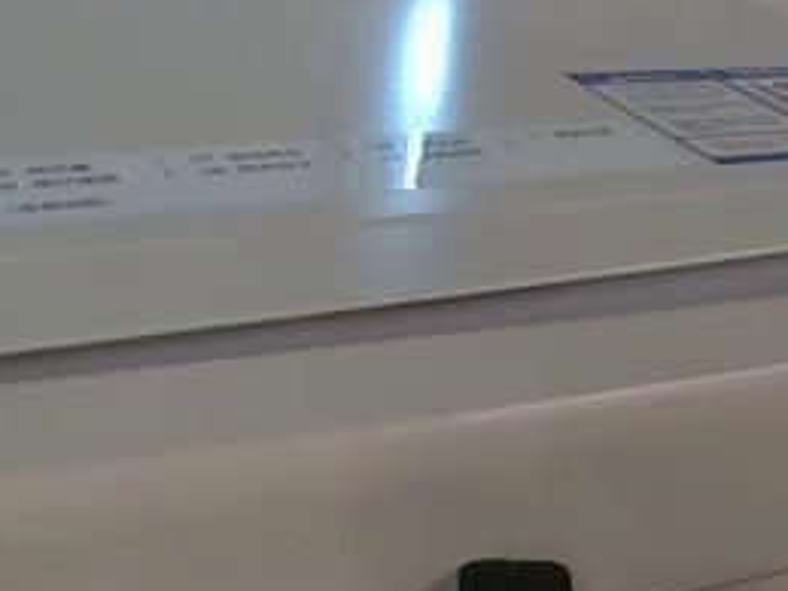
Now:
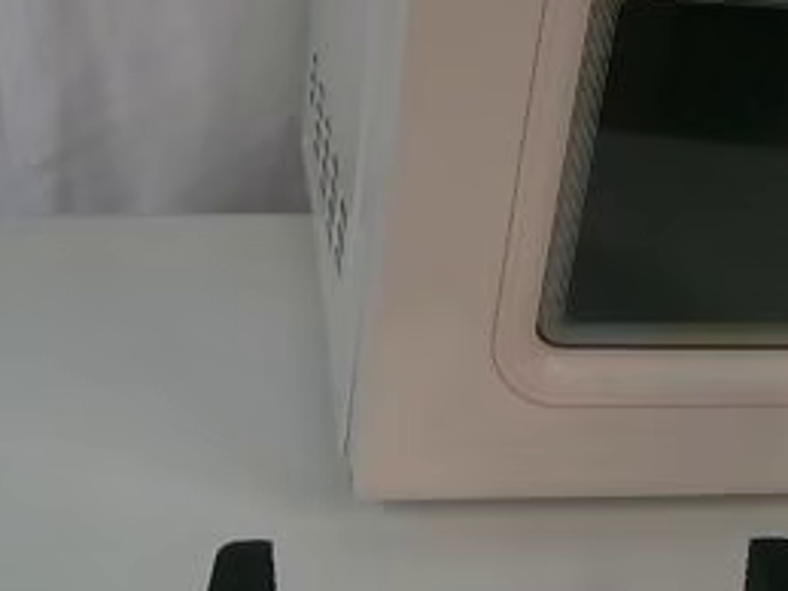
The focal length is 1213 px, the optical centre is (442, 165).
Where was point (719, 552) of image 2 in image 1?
out of view
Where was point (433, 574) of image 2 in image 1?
out of view
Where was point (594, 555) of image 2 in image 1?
out of view
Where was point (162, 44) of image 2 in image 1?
out of view
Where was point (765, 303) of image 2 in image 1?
out of view
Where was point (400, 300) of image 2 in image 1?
out of view
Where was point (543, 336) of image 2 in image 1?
out of view
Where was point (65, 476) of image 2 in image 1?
out of view
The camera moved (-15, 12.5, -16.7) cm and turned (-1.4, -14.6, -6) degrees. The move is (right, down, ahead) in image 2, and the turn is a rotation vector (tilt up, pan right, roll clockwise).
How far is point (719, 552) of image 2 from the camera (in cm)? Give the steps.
Match in image 1: out of view, so can't triangulate
Depth by eye ≈ 41.8 cm
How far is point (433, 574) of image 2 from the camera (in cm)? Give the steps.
Match in image 1: out of view, so can't triangulate
Depth by eye ≈ 39.4 cm
